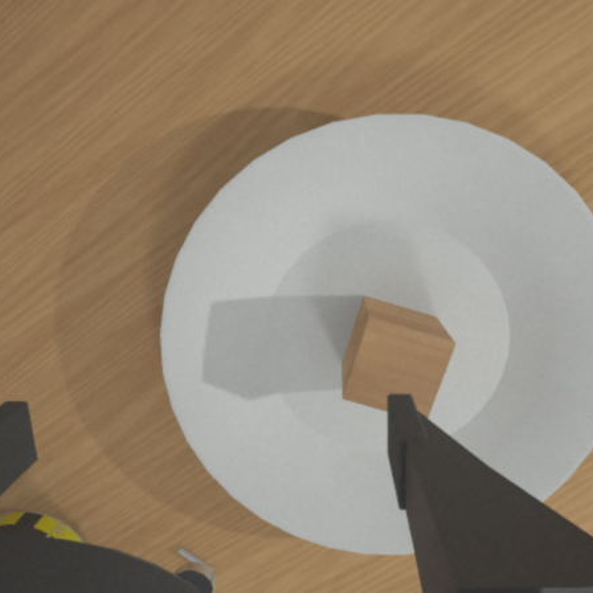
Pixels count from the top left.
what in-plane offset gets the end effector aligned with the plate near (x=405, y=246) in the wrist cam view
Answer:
Right: 6.8 cm / up: 3.3 cm
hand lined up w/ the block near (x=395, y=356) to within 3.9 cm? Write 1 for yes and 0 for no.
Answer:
0
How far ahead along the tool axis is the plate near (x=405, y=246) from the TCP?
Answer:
10.4 cm
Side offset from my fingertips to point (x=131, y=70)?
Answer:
Left: 5.7 cm
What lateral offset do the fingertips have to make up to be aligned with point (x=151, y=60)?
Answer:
Left: 4.8 cm
